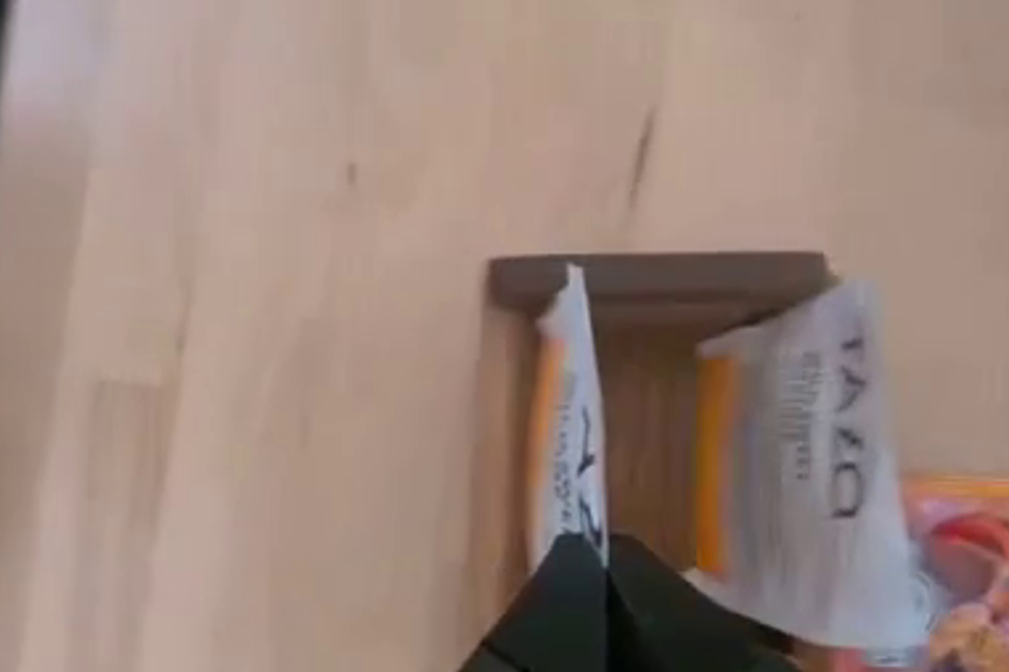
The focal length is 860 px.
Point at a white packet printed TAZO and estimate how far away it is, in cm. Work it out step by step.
Pixel: (803, 548)
Edge pixels: (766, 320), (818, 642)
Span in pixels = sqrt((818 - 766)^2 + (642 - 320)^2) = 326 px
Real span: about 6.3 cm
Distance from the camera = focal length * real span / span in pixels = 860 * 6.3 / 326 = 16.6 cm
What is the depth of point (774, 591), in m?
0.168
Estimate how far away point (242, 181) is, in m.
0.272
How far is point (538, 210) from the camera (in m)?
0.247
